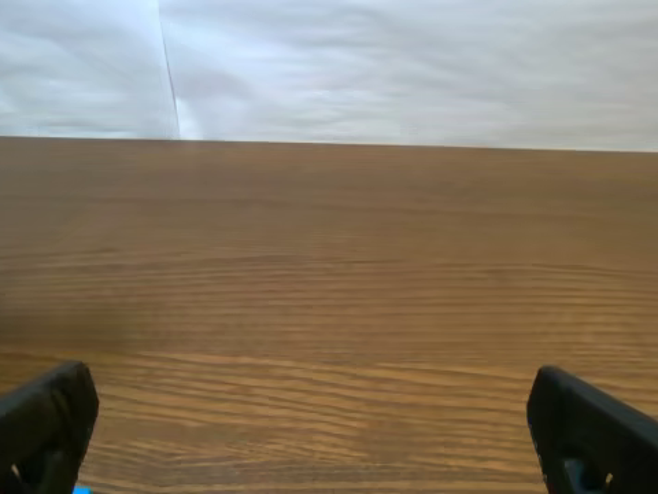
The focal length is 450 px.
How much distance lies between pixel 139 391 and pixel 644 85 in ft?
2.133

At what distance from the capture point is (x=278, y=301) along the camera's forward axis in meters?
0.363

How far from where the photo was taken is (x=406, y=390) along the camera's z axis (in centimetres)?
29.6

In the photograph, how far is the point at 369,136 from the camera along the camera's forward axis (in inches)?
24.34

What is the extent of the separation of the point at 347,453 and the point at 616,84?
21.96 inches

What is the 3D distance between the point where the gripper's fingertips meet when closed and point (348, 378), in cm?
21.3

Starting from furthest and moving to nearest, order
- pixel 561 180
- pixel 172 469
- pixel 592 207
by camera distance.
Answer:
pixel 561 180 > pixel 592 207 > pixel 172 469

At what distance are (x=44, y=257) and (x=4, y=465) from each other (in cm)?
40.1

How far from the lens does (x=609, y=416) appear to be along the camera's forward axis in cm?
7.6

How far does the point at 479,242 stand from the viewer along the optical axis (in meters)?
0.437

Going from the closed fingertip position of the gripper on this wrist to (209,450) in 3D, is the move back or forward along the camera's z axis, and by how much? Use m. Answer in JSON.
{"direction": "forward", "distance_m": 0.158}

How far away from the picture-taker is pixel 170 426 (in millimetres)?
269

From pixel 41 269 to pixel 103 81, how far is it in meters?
0.316

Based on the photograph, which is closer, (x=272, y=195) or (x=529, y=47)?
(x=272, y=195)

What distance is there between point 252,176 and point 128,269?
0.201 m

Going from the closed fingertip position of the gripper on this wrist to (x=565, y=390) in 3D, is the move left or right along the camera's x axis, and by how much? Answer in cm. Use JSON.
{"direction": "right", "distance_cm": 4.9}

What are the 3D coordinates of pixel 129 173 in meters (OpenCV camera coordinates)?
(-0.247, -0.091, 0.545)

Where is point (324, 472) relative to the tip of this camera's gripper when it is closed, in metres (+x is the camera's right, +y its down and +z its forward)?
(0.001, 0.095, 0.150)

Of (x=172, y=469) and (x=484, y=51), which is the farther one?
(x=484, y=51)

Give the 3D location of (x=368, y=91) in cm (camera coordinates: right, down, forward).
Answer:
(5.0, -20.1, 58.3)

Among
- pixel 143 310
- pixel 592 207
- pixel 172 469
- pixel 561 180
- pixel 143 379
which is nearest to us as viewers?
pixel 172 469

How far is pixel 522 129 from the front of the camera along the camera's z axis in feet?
1.972

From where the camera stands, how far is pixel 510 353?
0.324 metres

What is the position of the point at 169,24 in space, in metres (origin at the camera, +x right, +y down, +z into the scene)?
(-0.197, -0.275, 0.546)

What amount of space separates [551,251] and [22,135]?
71.2 cm

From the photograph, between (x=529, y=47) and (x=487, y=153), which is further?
(x=487, y=153)

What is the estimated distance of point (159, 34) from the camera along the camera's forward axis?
0.554 metres
